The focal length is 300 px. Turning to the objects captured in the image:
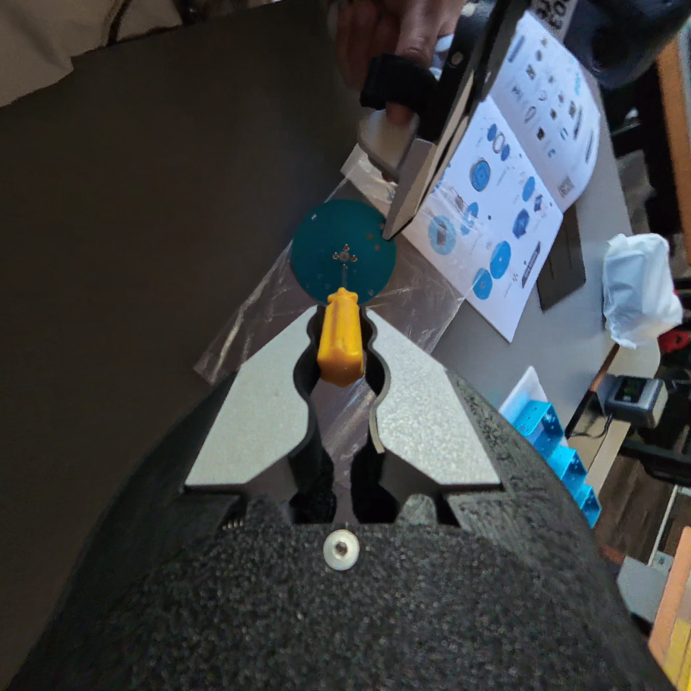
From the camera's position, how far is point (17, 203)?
0.157 metres

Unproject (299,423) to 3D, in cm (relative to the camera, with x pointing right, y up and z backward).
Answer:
(-1.2, -2.0, -7.7)

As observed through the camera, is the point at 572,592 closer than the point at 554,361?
Yes

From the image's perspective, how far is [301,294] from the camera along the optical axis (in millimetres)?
238

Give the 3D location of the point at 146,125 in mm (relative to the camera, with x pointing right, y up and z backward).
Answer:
(-123, 136, -183)

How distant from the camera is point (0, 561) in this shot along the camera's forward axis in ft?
0.522

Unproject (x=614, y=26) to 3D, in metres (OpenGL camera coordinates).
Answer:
(0.143, 0.170, -0.158)

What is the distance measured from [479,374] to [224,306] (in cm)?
28.6

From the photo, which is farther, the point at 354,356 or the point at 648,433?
the point at 648,433

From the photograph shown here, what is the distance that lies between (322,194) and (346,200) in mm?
39

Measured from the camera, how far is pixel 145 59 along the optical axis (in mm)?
182

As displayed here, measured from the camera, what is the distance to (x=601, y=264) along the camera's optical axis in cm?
49.2

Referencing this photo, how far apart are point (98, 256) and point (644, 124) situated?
3.767 feet

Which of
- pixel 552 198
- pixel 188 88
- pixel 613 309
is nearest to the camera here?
pixel 188 88

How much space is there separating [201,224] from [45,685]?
21.2cm

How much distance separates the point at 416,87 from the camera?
177mm

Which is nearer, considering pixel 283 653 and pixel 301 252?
pixel 283 653

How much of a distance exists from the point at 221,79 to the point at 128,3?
0.173ft

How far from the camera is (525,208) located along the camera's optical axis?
379 mm

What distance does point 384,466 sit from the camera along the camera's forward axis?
7.1cm

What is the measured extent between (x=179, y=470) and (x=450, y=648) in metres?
0.058

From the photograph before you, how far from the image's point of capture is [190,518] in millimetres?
58

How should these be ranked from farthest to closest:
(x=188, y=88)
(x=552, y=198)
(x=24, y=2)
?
(x=552, y=198)
(x=188, y=88)
(x=24, y=2)
